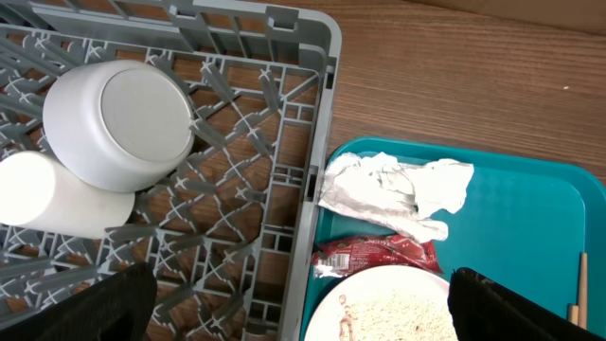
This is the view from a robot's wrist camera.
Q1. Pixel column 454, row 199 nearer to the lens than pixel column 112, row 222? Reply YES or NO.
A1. NO

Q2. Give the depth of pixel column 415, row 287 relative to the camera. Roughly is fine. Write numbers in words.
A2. thirty-one centimetres

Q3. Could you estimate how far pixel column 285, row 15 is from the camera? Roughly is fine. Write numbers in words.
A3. twenty-eight centimetres

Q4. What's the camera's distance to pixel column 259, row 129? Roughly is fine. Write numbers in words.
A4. thirty-three centimetres

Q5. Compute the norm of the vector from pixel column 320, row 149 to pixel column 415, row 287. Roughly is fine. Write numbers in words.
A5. eighteen centimetres

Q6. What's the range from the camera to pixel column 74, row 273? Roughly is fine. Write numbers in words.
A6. thirty centimetres

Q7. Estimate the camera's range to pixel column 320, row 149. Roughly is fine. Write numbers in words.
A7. twenty-five centimetres

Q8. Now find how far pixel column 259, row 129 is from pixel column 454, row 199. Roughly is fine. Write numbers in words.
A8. twenty-two centimetres

